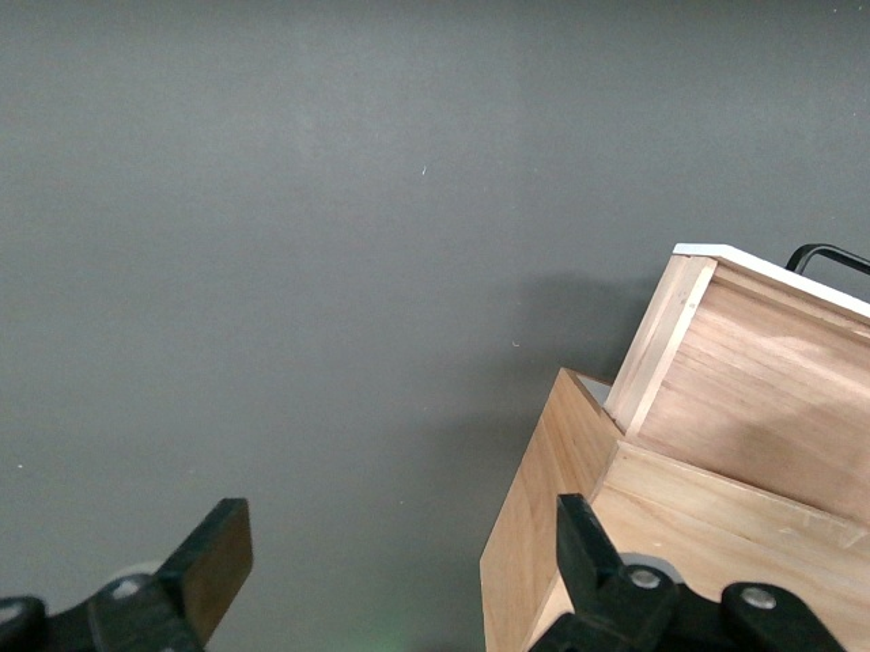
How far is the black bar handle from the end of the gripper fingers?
about 15.2 inches

